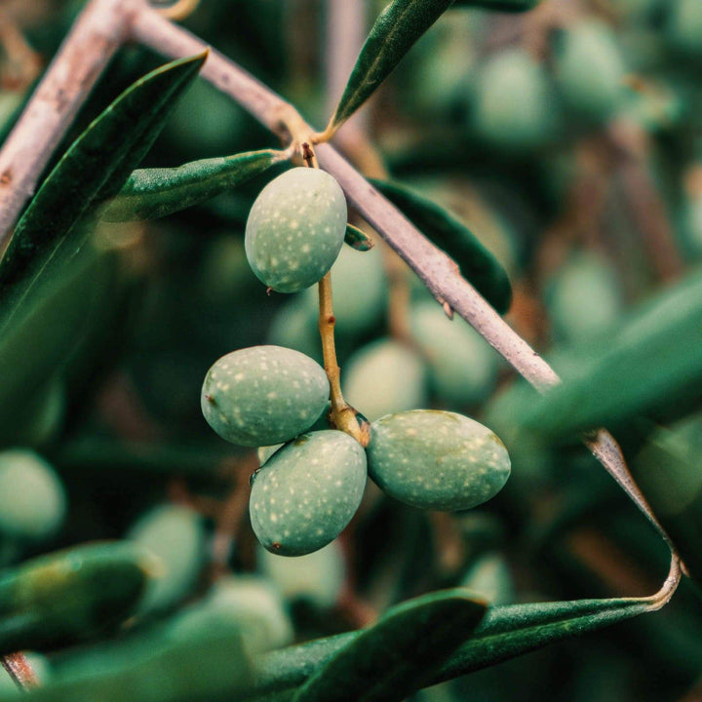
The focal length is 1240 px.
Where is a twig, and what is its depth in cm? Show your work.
Pixel: (391, 232)
Edges: (145, 10), (668, 540)
Size in the image = √((668 - 145)² + (540 - 10)²) = 745 px
Real size ≈ 11.0 cm
Depth = focal length · real size / size in the image = 1240 · 11.0 / 745 = 18.3 cm
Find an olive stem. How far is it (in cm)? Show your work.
Pixel: (330, 349)
Edges: (303, 141), (362, 446)
Size in the image = √((362 - 303)² + (446 - 141)²) = 311 px
Real size ≈ 4.4 cm
Depth = focal length · real size / size in the image = 1240 · 4.4 / 311 = 17.5 cm
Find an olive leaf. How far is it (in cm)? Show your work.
Pixel: (478, 643)
Edges: (255, 676), (656, 605)
Size in the image = √((656 - 255)² + (676 - 605)²) = 407 px
Real size ≈ 5.6 cm
Depth = focal length · real size / size in the image = 1240 · 5.6 / 407 = 17.1 cm
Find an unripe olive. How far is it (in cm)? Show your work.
Pixel: (437, 459)
Edges: (368, 448), (509, 473)
Size in the image = √((509 - 368)² + (473 - 448)²) = 143 px
Real size ≈ 1.9 cm
Depth = focal length · real size / size in the image = 1240 · 1.9 / 143 = 16.5 cm
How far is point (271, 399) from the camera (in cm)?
16.5
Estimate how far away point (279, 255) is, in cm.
16.6
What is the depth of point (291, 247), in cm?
16.5
